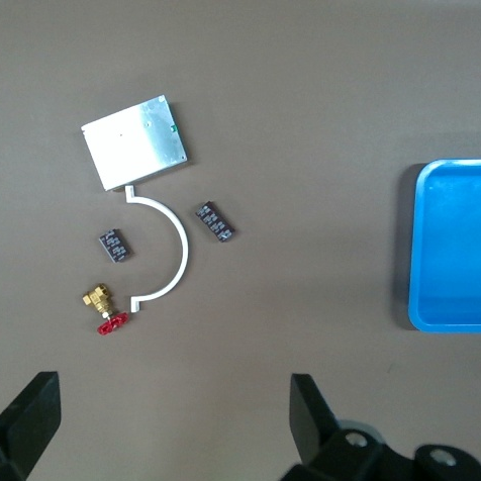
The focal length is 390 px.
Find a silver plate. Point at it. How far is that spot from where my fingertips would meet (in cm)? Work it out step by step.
Where the fingertips would meet: pixel (174, 394), depth ~ 16.4 cm
Silver plate: pixel (133, 143), depth ~ 56.9 cm
Ahead = object depth - fingertip depth = 56.9 - 16.4 = 40.5 cm
Right of the fingertips ~ -8.5 cm
Down from the fingertips ~ -21.2 cm
Straight-line distance = sqrt(ahead**2 + right**2 + down**2) = sqrt(40.5**2 + (-8.5)**2 + (-21.2)**2) = 46.5 cm
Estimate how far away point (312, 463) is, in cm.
9.2
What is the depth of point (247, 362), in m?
0.647
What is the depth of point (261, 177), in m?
0.606
